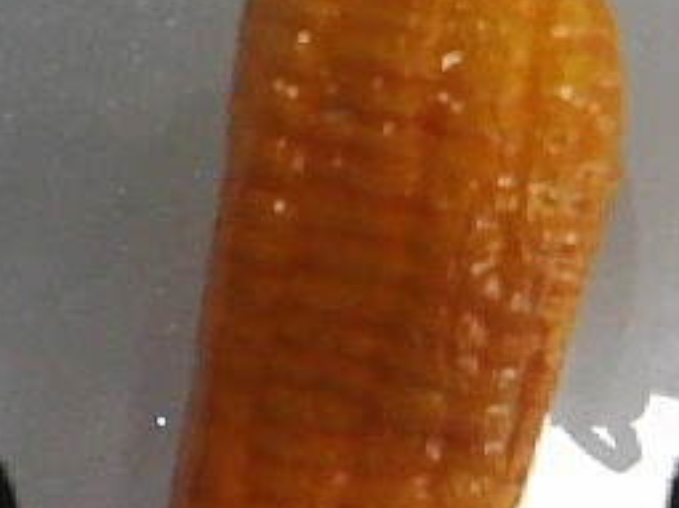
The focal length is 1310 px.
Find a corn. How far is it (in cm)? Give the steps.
Position in the image: (422, 163)
Opposite edges: (201, 352), (546, 405)
Size in pixels = sqrt((546 - 201)^2 + (405 - 352)^2) = 349 px
True size ≈ 3.8 cm
Distance = focal length * true size / size in pixels = 1310 * 3.8 / 349 = 14.3 cm
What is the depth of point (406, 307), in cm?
13.6
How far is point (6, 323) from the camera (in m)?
0.184
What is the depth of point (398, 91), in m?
0.135
